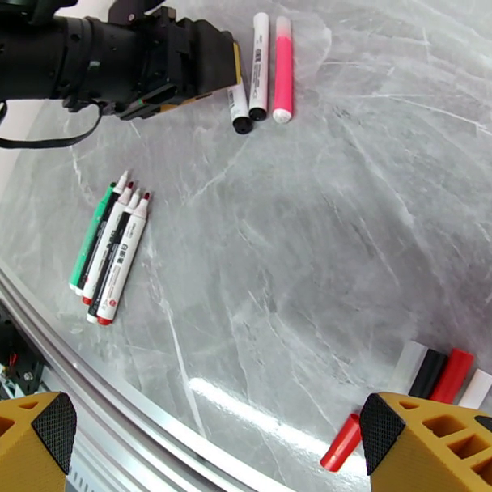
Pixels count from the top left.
If the robot picked up the white pen at (x=127, y=250) and carried it to the red pen cap at (x=460, y=362), would that object end up farther from the camera or closer to it than where it started?
=> closer
In this wrist-camera image, is the red pen cap at (x=460, y=362) closer to the camera than the pink pen at (x=282, y=112) or farther from it?
=> closer
Using the pink pen at (x=282, y=112) as the origin, is the red pen cap at (x=460, y=362) up or down along the image's vertical axis?
=> down
Judging by the photo, is the pink pen at (x=282, y=112) left of the gripper fingertips or right of them?
=> right
For a robot that picked up the white pen at (x=127, y=250), which way would it carry it to reach the pink pen at (x=282, y=112), left or right in the frame?
=> right
Which side should the red pen cap at (x=460, y=362) be moved toward, right or left in this photo, to come in line with the gripper?
=> left
In the image, is the white pen at (x=127, y=250) up or down from the pink pen at (x=282, y=112)?
=> down
